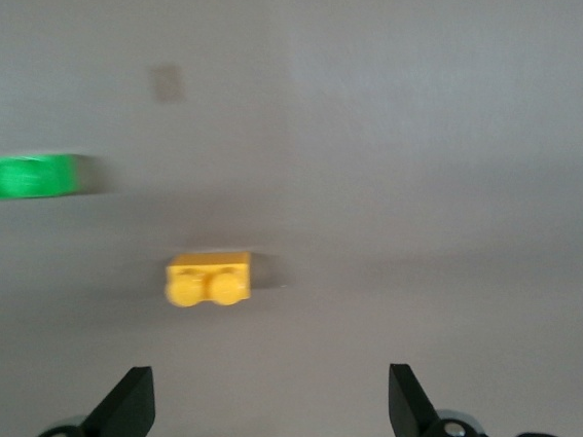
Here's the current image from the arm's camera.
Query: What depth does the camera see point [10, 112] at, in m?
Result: 0.325 meters.
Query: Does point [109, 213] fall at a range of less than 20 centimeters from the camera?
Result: no
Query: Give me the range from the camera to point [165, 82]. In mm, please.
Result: I'd say 330 millimeters.
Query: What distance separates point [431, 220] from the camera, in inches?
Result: Roughly 14.6 inches.
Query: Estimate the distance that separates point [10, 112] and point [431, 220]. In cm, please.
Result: ~37.2 centimeters
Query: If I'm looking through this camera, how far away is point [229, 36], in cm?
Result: Depth: 32.7 centimeters.
